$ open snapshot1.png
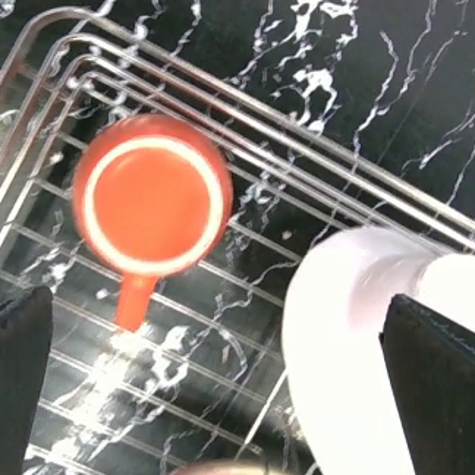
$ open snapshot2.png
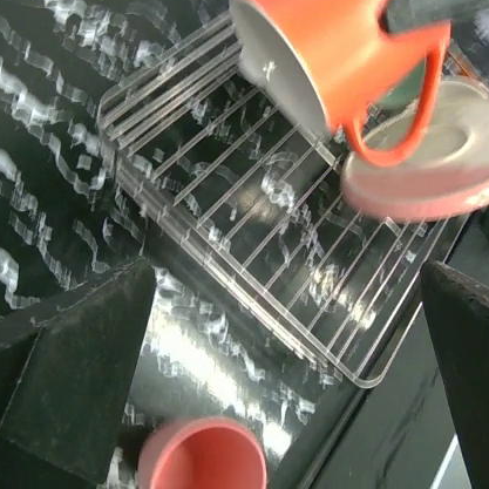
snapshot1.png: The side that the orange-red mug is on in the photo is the left.
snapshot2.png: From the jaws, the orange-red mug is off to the right as seen in the photo.
